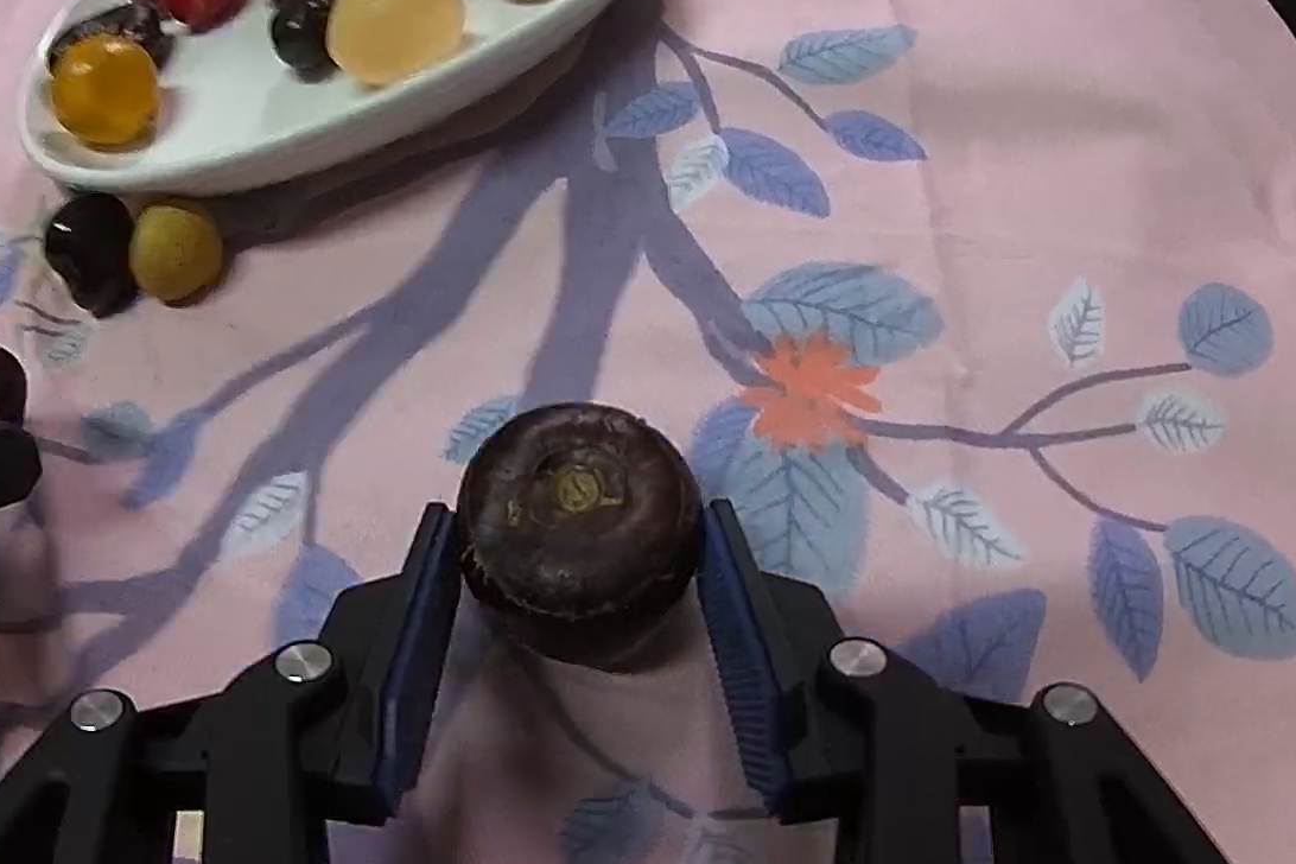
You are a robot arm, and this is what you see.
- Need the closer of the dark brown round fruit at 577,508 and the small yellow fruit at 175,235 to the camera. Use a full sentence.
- From the camera's viewpoint, the closer of the dark brown round fruit at 577,508 and the small yellow fruit at 175,235 is the dark brown round fruit.
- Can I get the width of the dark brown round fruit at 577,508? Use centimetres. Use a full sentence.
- The physical width of the dark brown round fruit at 577,508 comes out to 4cm.
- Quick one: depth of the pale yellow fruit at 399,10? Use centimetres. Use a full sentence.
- Measured from the camera, the pale yellow fruit at 399,10 is 17cm away.
